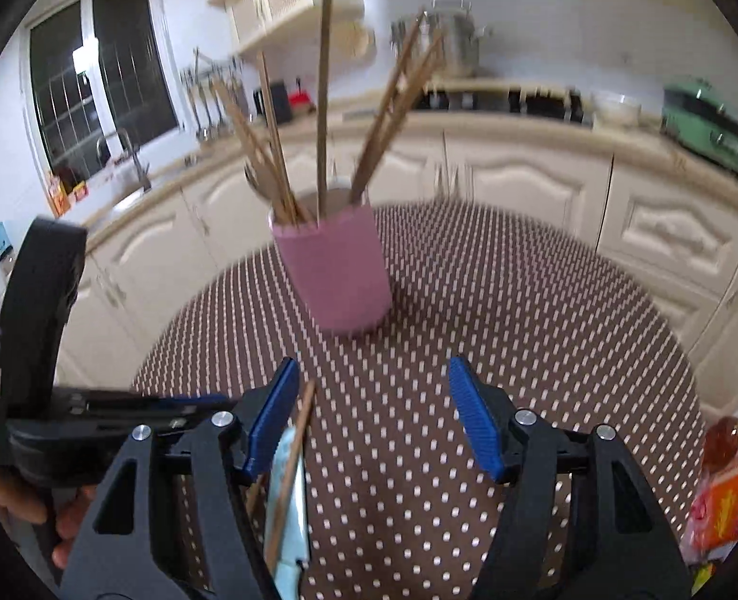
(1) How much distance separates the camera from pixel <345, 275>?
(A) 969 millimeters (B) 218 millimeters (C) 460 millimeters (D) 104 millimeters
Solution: B
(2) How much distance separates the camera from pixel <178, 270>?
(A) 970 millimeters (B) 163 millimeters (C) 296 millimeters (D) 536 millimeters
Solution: A
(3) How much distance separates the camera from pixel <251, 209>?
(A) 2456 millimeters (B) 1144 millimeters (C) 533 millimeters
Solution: B
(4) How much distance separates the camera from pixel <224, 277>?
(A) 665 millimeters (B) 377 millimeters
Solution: B
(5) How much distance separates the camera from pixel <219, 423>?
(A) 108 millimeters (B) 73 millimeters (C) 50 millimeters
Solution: B
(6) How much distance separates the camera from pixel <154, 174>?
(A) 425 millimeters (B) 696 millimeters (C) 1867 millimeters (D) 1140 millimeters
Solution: D
